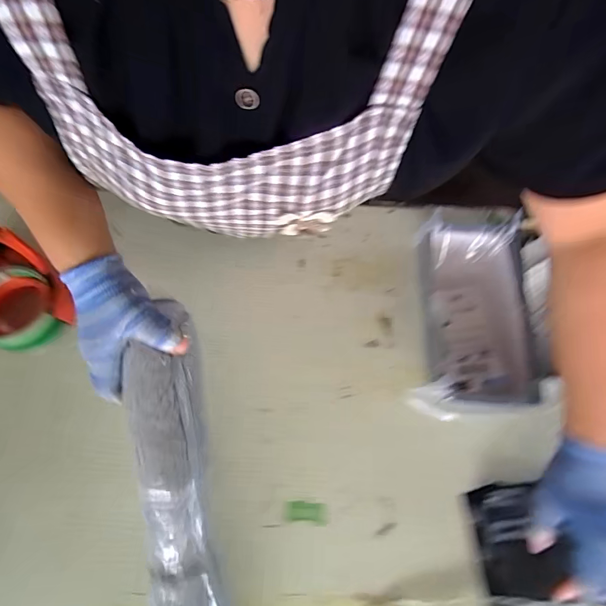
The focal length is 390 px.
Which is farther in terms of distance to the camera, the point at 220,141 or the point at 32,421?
the point at 32,421

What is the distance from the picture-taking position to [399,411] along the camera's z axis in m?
0.452

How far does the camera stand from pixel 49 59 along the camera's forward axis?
0.702 ft

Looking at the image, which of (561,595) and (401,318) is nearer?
(561,595)

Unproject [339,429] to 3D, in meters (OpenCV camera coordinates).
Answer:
(0.041, 0.145, 0.445)

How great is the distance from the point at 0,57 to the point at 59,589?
487 mm

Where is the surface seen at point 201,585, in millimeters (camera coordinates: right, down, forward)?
(-84, 236, 324)

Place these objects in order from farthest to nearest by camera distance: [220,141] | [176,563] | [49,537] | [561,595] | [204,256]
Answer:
[204,256]
[49,537]
[561,595]
[176,563]
[220,141]

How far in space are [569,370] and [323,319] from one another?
26.0cm

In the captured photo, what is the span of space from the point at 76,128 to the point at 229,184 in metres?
0.104

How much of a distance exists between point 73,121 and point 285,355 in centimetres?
31.7

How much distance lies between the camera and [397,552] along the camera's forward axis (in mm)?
403

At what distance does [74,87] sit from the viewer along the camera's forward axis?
0.745ft

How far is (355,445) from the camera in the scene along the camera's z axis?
440 millimetres

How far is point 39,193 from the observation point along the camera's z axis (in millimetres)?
333

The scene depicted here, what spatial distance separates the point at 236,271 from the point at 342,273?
0.141m

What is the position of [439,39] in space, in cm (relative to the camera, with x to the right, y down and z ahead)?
(7.3, -14.1, 20.9)

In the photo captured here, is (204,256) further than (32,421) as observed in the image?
Yes

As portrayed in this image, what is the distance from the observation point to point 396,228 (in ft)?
1.783

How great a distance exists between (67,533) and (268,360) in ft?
0.908

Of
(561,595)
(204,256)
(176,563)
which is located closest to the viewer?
(176,563)

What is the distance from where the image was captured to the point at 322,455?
434 mm

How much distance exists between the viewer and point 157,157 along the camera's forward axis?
24.6 centimetres
